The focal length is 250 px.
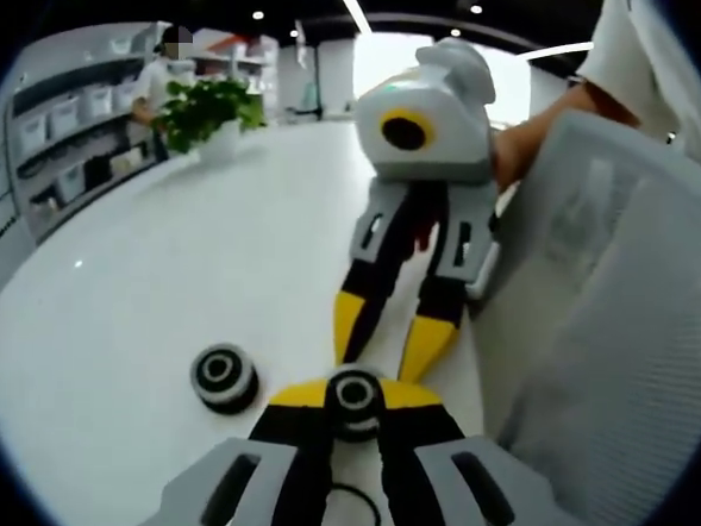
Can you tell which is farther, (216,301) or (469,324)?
(216,301)

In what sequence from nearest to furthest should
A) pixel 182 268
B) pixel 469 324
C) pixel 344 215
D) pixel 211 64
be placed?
pixel 469 324
pixel 182 268
pixel 344 215
pixel 211 64

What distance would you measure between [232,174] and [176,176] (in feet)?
0.856

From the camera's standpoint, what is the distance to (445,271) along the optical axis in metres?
0.124

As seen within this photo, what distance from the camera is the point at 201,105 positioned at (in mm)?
503

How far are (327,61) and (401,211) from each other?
545.7 cm

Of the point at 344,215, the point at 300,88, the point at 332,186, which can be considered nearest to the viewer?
the point at 344,215

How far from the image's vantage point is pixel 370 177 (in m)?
0.456

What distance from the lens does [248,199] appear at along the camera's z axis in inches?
15.33

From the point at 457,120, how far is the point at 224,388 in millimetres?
184

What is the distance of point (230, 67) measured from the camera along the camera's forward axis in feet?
7.343

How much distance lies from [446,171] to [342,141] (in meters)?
0.794

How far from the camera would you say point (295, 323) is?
0.182 meters

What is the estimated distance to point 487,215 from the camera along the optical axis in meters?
0.122

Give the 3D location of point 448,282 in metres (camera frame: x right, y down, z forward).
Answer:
(0.050, 0.010, 0.122)

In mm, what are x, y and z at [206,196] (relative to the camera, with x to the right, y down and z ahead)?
(-275, -126, 416)

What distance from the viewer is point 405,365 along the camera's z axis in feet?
0.398

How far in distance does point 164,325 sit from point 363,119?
21.9 cm

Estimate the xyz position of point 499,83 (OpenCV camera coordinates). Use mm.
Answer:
(2901, -3471, 3354)

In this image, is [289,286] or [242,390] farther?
[289,286]

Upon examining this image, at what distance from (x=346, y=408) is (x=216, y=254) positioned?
227 millimetres

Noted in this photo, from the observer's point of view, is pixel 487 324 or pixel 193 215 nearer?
pixel 487 324

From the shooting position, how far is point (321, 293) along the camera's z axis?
208 millimetres
